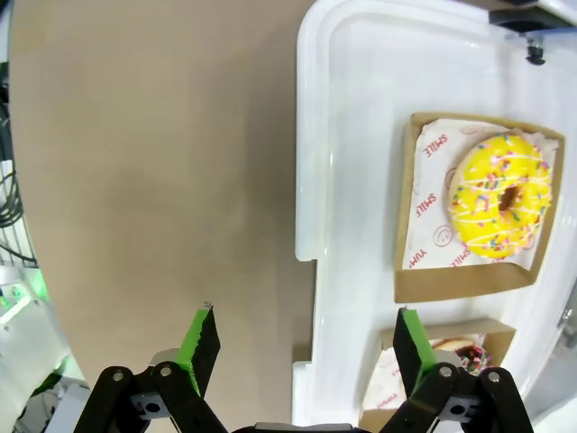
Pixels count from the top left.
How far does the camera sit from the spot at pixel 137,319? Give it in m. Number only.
0.264
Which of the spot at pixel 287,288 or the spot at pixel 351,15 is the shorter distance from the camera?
spot at pixel 351,15
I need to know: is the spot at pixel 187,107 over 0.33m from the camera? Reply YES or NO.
NO
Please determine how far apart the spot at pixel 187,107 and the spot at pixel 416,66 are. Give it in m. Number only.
0.154
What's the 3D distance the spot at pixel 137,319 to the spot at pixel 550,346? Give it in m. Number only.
0.456
